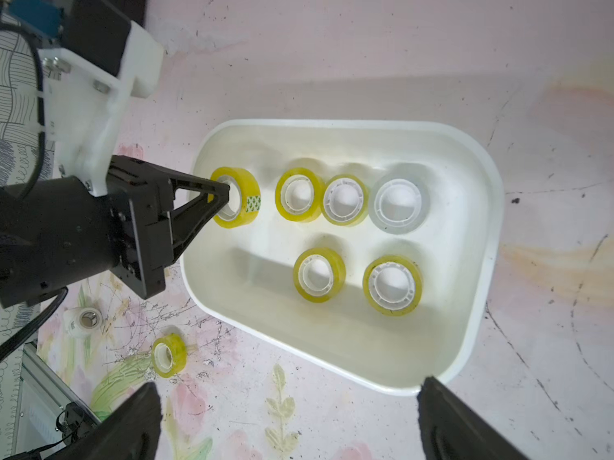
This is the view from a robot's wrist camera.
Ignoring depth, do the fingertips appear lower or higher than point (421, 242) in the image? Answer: Lower
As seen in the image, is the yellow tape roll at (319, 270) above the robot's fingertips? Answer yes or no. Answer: Yes
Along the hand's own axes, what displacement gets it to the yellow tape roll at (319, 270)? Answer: 3.0 cm to the right; 5.8 cm down; 16.5 cm forward
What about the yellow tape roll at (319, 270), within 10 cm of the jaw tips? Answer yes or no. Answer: No
